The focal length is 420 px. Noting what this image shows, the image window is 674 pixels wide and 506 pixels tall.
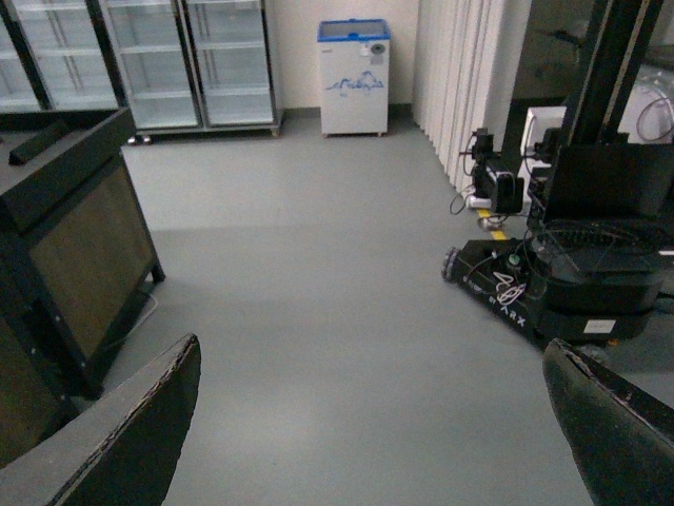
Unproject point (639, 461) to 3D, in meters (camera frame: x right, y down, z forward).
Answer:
(0.053, 0.036, 0.073)

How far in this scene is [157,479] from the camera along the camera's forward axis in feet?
0.267

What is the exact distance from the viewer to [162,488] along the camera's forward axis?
0.274ft

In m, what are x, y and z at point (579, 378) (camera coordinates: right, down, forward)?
(0.050, 0.025, 0.086)

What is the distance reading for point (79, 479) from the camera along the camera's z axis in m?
0.060

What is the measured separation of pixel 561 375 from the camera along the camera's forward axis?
0.093 m

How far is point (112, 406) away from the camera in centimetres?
7.3

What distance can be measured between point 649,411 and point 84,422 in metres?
0.098

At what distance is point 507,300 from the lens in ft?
4.288

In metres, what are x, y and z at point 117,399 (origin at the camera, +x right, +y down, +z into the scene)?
(-0.040, 0.025, 0.075)

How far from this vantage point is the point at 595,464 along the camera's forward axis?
83 millimetres

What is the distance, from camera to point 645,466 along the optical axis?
0.072 metres

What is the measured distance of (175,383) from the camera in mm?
85
